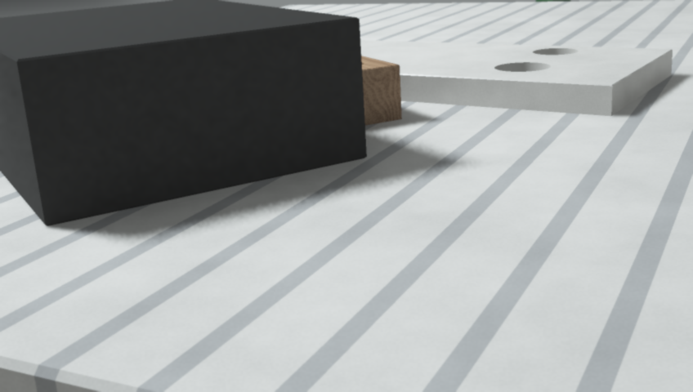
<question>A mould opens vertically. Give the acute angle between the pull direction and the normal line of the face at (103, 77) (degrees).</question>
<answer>90 deg.</answer>
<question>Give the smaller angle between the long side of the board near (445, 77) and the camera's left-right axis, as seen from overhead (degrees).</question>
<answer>33 deg.</answer>
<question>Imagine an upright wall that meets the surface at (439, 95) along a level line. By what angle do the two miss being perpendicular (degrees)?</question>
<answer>90 deg.</answer>
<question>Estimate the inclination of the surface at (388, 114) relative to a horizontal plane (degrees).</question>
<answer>90 deg.</answer>
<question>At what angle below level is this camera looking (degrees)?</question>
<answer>18 deg.</answer>
